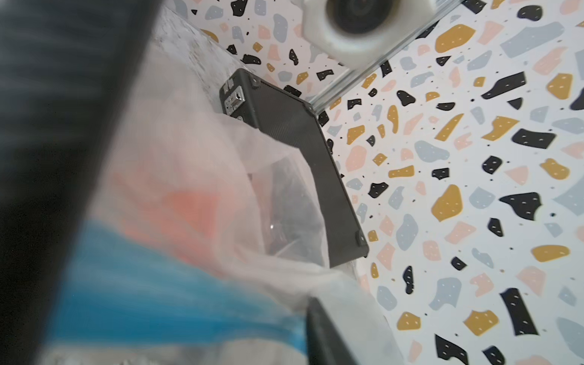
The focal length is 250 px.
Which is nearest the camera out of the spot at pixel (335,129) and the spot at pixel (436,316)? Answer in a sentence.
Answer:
Of the spot at pixel (436,316) and the spot at pixel (335,129), the one nearer the lens is the spot at pixel (436,316).
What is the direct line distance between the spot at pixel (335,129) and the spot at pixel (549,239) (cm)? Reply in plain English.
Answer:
Straight-line distance, the spot at pixel (335,129) to the spot at pixel (549,239): 43.3 cm.
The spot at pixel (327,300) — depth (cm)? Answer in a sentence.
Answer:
From where the picture was taken, the spot at pixel (327,300) is about 10.4 cm away.
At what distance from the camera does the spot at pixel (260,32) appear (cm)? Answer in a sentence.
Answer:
The distance from the camera to the spot at pixel (260,32) is 55.6 cm.
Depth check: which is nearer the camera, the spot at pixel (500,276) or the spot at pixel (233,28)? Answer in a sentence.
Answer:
From the camera's viewpoint, the closer of the spot at pixel (500,276) and the spot at pixel (233,28) is the spot at pixel (500,276).
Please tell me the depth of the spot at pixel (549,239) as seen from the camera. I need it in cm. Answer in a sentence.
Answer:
The spot at pixel (549,239) has a depth from the camera of 39.0 cm.
